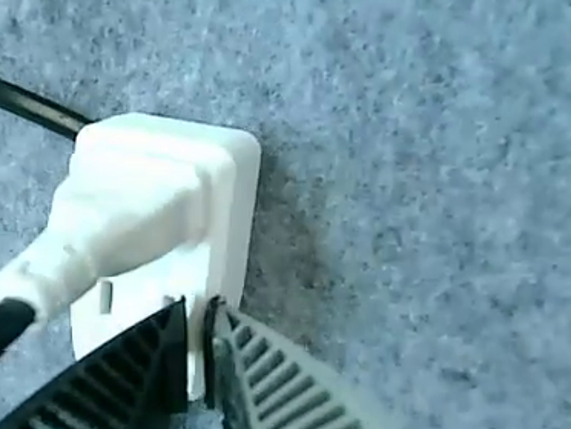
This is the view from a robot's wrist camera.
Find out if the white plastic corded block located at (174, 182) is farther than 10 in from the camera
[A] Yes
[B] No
[B]
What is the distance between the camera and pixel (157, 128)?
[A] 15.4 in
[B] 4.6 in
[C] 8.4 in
[B]
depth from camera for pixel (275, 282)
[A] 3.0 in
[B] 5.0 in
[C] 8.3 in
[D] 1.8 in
[B]
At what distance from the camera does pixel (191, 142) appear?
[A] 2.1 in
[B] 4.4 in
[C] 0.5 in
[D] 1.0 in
[B]
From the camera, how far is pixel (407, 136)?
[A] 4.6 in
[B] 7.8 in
[A]
